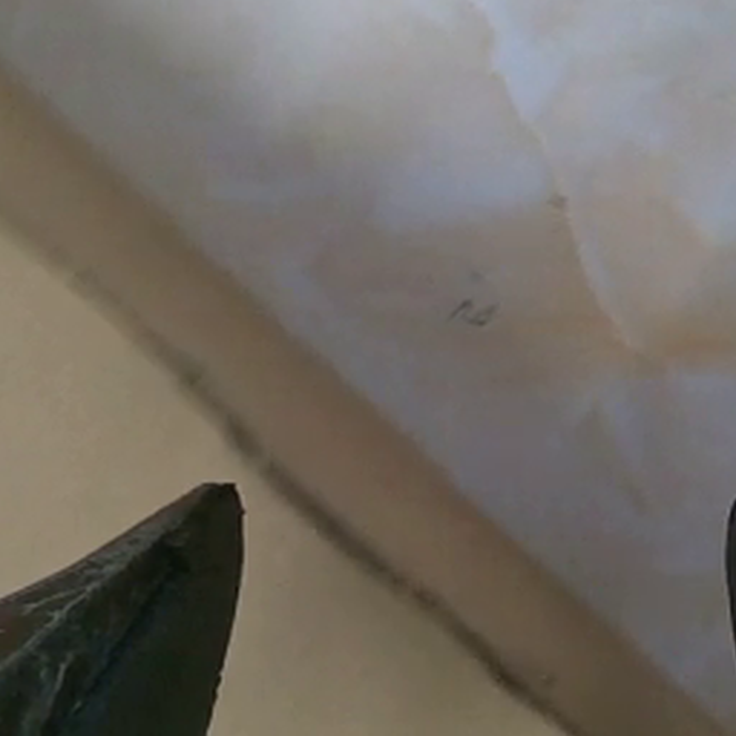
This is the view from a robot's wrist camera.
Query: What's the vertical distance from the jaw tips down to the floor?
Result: roughly 1.0 in
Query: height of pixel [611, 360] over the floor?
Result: roughly 0.0 in
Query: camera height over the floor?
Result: roughly 6.4 in
